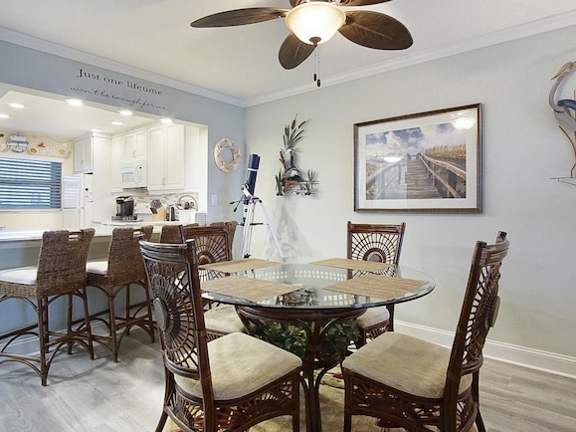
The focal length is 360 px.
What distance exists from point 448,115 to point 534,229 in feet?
3.50

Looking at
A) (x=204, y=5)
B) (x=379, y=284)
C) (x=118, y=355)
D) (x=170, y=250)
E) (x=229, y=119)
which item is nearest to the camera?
(x=170, y=250)

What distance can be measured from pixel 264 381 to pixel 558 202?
7.55 ft

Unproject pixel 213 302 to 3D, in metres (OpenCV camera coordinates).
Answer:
(-0.32, 0.37, 1.54)

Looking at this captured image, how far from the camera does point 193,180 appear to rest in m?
4.31

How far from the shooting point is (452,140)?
2796 mm

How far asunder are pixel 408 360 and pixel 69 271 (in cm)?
223

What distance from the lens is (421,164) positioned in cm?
296

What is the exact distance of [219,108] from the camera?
163 inches

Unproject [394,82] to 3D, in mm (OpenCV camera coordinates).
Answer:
(949, -1191, 3136)

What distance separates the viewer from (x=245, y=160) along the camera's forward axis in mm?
4414

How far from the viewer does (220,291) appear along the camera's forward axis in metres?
1.65

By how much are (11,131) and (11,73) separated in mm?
3862

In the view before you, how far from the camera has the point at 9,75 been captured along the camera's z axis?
267 centimetres

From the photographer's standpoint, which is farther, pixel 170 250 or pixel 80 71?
pixel 80 71

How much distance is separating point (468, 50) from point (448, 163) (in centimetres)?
88

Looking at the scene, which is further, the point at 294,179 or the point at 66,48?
the point at 294,179

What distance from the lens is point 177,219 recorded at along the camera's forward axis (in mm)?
4817

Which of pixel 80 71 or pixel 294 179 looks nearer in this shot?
pixel 80 71

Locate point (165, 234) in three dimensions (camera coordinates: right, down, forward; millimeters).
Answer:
(-929, 140, 2741)

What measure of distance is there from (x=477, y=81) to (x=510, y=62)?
0.24 m

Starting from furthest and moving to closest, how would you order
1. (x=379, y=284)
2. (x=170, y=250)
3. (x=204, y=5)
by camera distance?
(x=204, y=5), (x=379, y=284), (x=170, y=250)

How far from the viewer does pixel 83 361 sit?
2620mm
